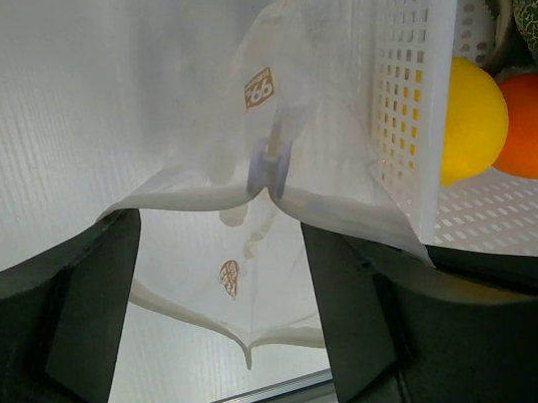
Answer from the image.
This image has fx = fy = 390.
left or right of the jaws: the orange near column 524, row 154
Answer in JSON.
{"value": "right"}
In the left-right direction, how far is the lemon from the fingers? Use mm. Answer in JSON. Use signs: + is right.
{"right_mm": 158}
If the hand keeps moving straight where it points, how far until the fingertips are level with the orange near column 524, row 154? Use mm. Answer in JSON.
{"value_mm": 98}
